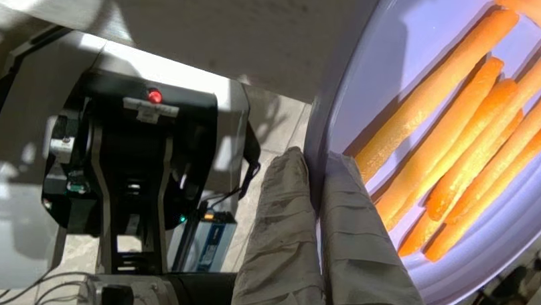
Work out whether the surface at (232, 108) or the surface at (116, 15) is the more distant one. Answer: surface at (232, 108)
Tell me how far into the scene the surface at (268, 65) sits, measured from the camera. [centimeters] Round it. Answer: 24
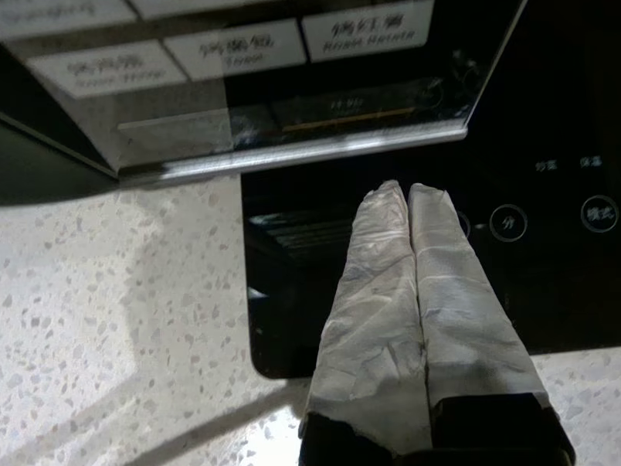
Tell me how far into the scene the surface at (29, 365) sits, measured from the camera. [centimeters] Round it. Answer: 18
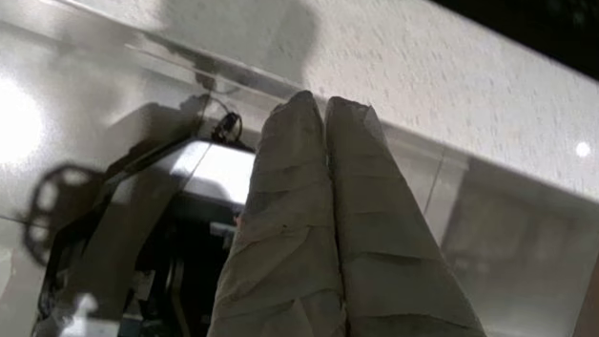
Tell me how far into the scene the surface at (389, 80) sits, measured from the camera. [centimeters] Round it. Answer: 48
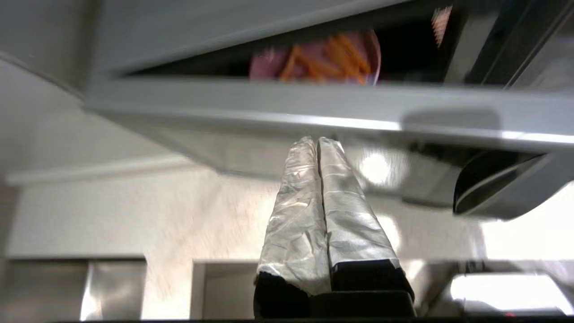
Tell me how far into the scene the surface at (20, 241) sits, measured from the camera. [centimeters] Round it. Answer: 67
